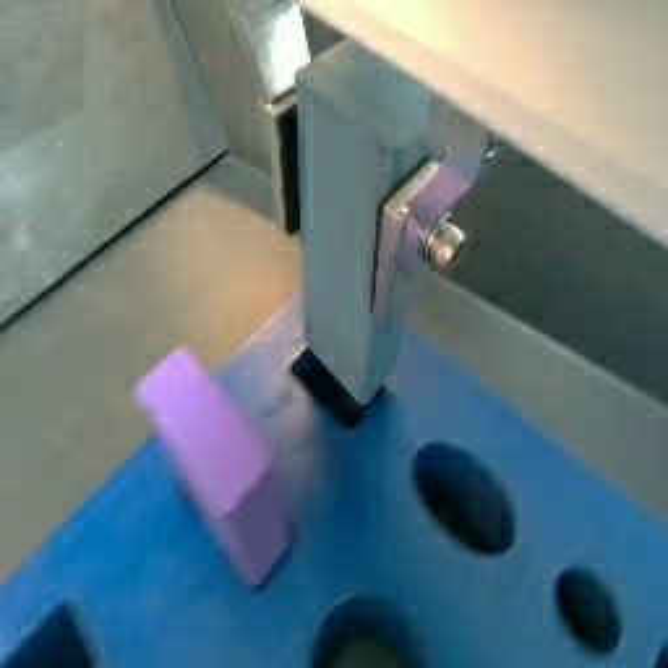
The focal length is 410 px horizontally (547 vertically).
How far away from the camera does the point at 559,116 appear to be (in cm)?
6.1

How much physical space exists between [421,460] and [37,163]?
0.336 meters

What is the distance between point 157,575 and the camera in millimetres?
158

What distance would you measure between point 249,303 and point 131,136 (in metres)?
0.174

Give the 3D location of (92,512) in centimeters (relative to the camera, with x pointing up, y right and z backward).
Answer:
(-5.7, -10.0, -17.3)

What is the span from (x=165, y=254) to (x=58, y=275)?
8.3 cm

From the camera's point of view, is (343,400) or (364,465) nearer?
(364,465)

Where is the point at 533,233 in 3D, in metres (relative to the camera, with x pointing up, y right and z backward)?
(0.048, 0.133, -0.260)

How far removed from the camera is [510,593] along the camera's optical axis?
0.151m

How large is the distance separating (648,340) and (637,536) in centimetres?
12.1

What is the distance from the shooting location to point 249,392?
201 millimetres

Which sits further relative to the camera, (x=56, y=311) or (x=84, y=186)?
(x=84, y=186)

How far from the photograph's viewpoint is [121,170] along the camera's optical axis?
354 mm

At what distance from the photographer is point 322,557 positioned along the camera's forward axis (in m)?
0.160

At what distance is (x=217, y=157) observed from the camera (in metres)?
0.406

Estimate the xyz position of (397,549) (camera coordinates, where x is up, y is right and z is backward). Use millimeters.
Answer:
(-64, 28, -160)

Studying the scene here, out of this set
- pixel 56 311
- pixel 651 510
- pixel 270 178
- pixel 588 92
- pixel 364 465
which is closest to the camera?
pixel 588 92

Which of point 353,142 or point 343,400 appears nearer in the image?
point 353,142

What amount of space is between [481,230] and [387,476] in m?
0.165

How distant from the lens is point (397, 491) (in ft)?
0.566

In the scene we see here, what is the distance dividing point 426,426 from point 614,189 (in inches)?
5.40

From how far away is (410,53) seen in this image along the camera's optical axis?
2.88 inches

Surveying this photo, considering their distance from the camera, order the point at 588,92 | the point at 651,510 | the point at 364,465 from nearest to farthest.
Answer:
1. the point at 588,92
2. the point at 364,465
3. the point at 651,510
